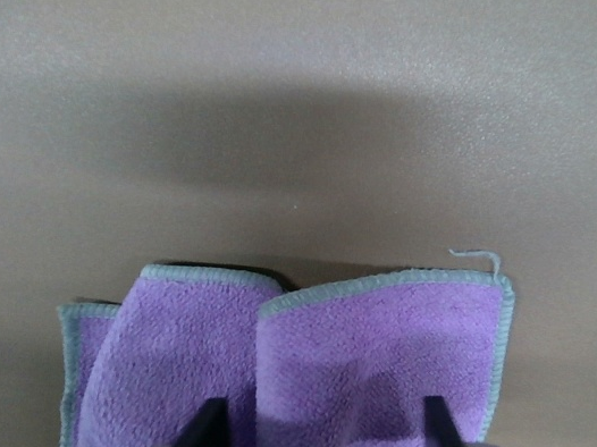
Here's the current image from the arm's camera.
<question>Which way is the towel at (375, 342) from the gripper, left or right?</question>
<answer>right</answer>
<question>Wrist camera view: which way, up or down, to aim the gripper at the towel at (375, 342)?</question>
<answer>up</answer>
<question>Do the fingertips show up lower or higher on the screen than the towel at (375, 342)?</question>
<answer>lower</answer>
